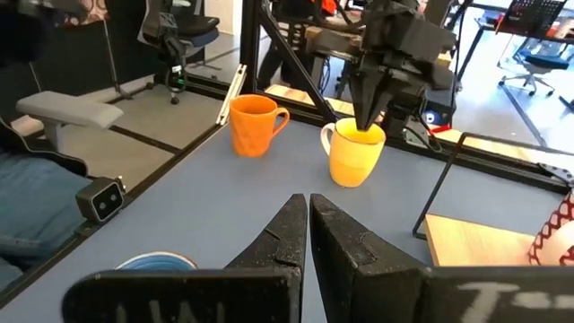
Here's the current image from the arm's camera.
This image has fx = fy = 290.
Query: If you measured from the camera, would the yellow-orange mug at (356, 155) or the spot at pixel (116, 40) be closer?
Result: yellow-orange mug at (356, 155)
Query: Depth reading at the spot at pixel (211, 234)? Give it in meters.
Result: 0.41
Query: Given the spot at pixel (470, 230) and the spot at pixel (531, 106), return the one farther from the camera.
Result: spot at pixel (531, 106)
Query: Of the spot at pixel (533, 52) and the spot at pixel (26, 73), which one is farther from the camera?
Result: spot at pixel (533, 52)
